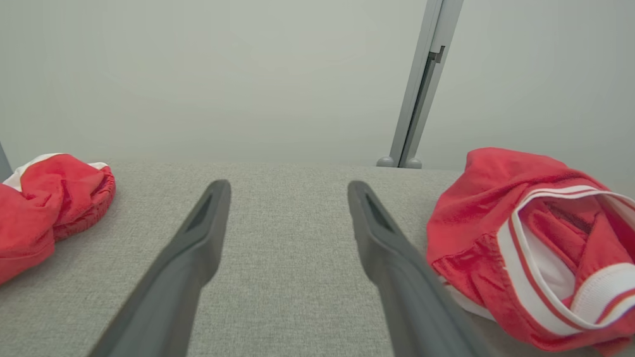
(1) Which object has the greater depth, the spot at pixel <9, 221> or the spot at pixel <331, 36>? Reply in plain English.
Solution: The spot at pixel <331, 36> is further away.
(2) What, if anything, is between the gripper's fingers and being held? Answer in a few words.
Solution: Nothing, it's empty
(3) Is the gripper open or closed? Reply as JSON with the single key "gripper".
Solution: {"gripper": "open"}
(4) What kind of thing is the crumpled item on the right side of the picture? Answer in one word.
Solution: Clothing
(5) How far apart are the garment near <475, 203> and the spot at pixel <9, 221> in real space, point to point? Reply in plain English.
Solution: Somewhere around 360 millimetres.
(6) Tell me the distance from the camera to the garment near <475, 203>. Reply in plain English.
Solution: 257 millimetres from the camera.
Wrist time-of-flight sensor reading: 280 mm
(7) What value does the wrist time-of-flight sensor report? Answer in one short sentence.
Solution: The wrist time-of-flight sensor reports 280 mm.
